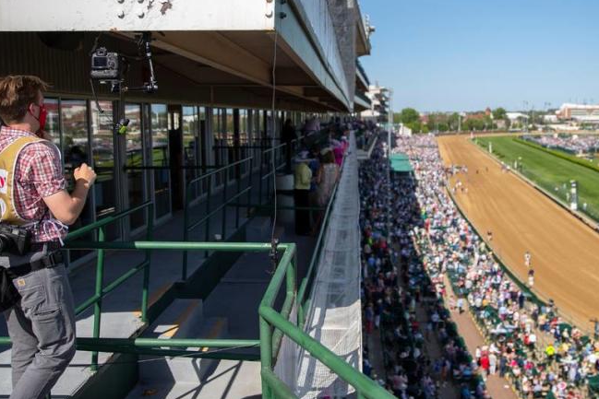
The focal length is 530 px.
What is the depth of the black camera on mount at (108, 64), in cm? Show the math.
Opposite edges: (103, 47), (103, 81)
True size ≈ 21.7 cm
Size in the image = 81 − 47 = 34 px
Distance = focal length × true size / size in the image = 530 × 21.7 / 34 = 338.3 cm
